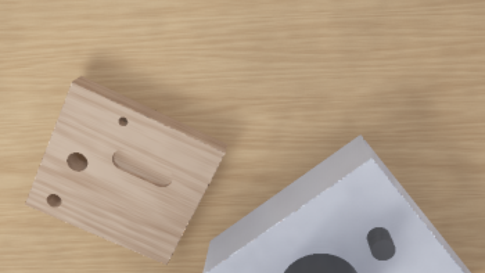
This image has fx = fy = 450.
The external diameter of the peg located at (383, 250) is 1.4 centimeters.
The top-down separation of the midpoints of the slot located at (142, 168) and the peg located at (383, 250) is 14.8 centimeters.
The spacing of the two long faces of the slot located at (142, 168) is 1.4 centimeters.
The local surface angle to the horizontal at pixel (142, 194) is 0°.
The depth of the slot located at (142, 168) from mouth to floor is 0.3 centimeters.
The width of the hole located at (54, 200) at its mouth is 1.0 centimeters.
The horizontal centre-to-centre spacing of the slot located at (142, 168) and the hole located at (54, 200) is 6.3 centimeters.
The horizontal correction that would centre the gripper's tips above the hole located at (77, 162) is 11.2 centimeters.
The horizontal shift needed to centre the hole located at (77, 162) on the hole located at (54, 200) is 3.3 centimeters.
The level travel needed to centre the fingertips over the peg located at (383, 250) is 7.7 centimeters.
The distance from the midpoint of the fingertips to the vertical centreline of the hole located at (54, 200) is 13.0 centimeters.
